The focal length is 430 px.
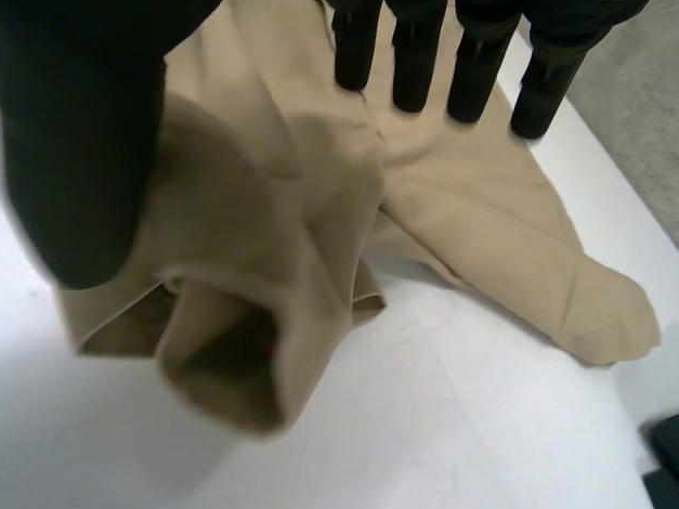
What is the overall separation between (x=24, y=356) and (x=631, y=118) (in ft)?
2.45

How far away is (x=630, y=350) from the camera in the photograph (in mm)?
331

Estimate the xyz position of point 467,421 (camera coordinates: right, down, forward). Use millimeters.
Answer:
(73, 95, 242)

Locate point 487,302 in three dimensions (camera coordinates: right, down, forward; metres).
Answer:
(0.106, 0.034, 0.305)

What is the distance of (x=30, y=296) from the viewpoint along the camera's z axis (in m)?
0.16

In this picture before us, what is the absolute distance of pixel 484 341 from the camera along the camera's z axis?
0.928ft

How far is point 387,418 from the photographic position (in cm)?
21.5

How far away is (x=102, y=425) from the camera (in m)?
0.15

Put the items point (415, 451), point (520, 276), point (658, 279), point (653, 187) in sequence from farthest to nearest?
point (653, 187) > point (658, 279) > point (520, 276) > point (415, 451)

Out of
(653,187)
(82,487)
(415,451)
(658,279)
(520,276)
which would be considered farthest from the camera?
(653,187)

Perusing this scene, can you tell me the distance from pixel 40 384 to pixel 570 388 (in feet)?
1.05

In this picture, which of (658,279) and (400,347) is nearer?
(400,347)

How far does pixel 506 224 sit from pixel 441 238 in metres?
0.07

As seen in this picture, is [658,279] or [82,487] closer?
[82,487]

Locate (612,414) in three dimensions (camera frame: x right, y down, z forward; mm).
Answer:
(206, 121, 321)

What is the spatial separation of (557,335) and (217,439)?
256 mm

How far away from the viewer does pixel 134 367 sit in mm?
168

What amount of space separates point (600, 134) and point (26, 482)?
2.486 ft

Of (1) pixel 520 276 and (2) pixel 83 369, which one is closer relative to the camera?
(2) pixel 83 369

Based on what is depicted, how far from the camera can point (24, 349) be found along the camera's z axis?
0.15m

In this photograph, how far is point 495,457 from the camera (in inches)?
9.48

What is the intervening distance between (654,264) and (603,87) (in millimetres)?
286

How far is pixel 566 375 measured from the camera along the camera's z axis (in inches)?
12.35
